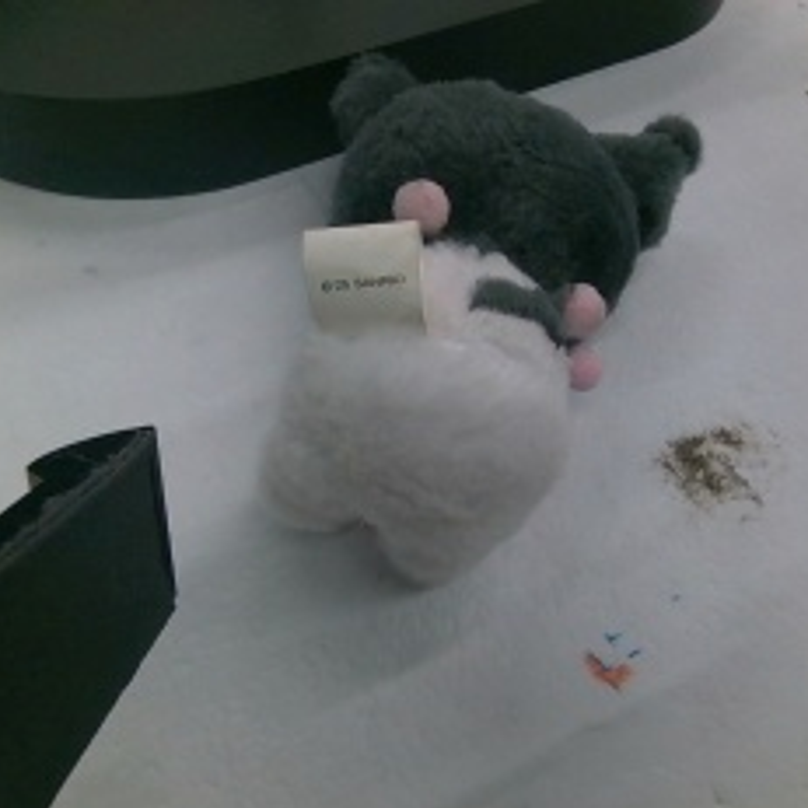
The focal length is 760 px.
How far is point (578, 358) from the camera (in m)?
0.144
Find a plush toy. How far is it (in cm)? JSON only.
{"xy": [417, 445], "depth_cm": 11.0}
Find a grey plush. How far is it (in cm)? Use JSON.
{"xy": [564, 190], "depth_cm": 14.1}
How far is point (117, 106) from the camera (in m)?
0.176
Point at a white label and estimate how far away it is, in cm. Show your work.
Location: (362, 260)
Opposite edges: (309, 280), (417, 274)
Size in pixels = sqrt((417 - 309)^2 + (280 - 274)^2) = 108 px
True size: about 1.6 cm
Distance = focal length * true size / size in pixels = 760 * 1.6 / 108 = 11.3 cm
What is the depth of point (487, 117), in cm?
14.2
